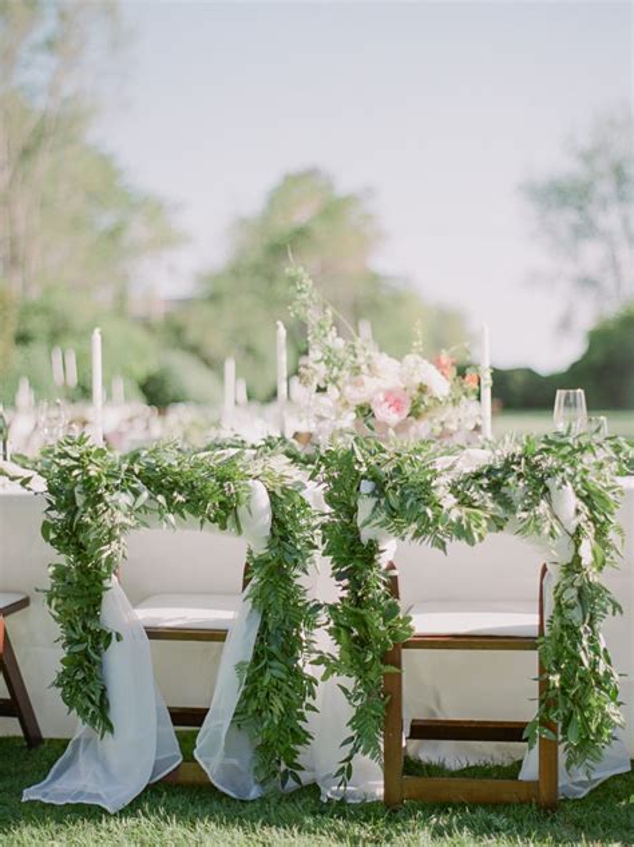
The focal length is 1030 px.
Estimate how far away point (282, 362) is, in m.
3.115
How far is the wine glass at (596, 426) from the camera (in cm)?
252.5
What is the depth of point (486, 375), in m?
2.988
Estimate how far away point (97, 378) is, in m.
2.992
